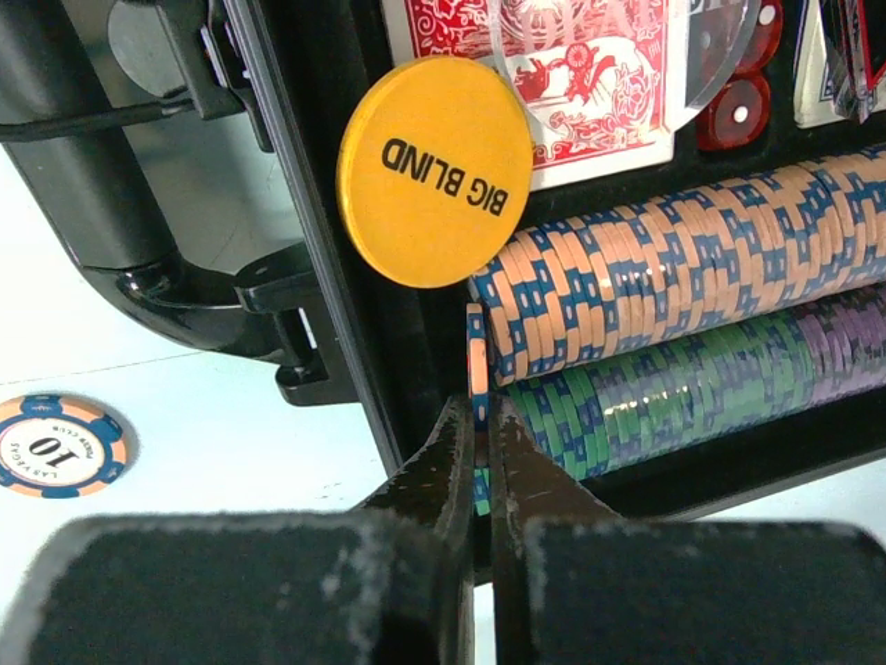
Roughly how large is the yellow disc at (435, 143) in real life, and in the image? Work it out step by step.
True span: about 4.6 cm
Edges: (435, 57), (435, 286)
Span in pixels = 286 - 57 = 229 px
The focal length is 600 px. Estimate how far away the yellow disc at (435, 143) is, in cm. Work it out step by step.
Distance = focal length * true span / span in pixels = 600 * 4.6 / 229 = 12.1 cm
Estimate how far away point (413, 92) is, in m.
0.113
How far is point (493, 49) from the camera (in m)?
0.120
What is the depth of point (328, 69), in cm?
10.6
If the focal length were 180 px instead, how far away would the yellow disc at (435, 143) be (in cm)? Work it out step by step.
Distance = focal length * true span / span in pixels = 180 * 4.6 / 229 = 3.6 cm
